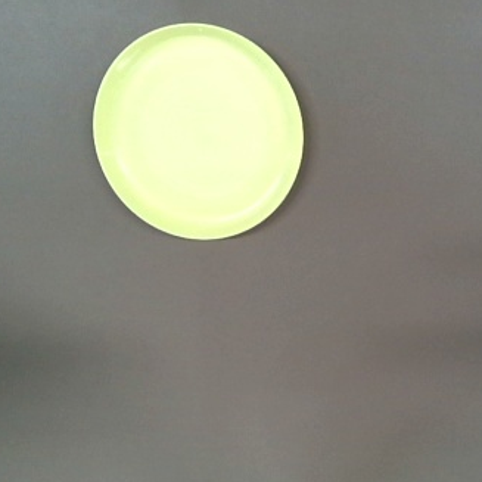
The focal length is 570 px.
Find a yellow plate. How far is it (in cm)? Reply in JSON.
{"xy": [198, 112], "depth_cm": 50.7}
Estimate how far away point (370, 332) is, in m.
0.58
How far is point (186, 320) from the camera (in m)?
0.57
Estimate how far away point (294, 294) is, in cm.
56.5
